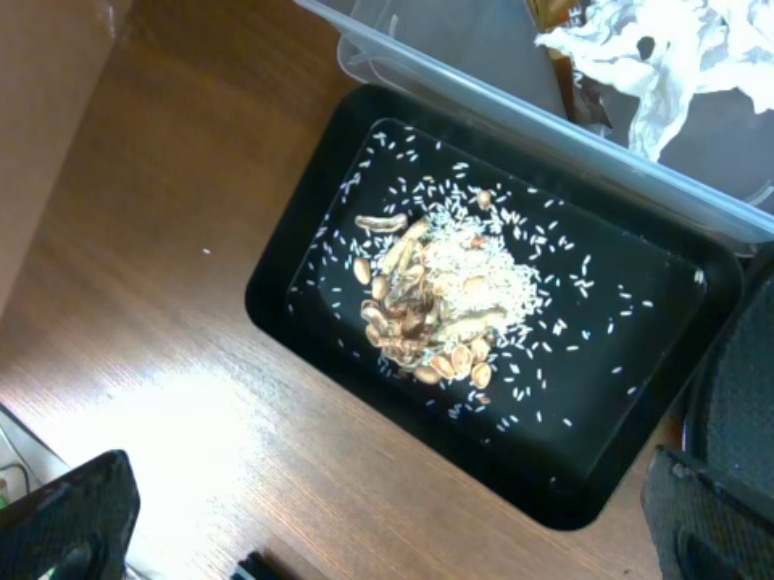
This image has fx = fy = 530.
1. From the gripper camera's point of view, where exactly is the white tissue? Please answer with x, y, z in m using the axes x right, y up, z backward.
(0.178, 0.136, -0.279)
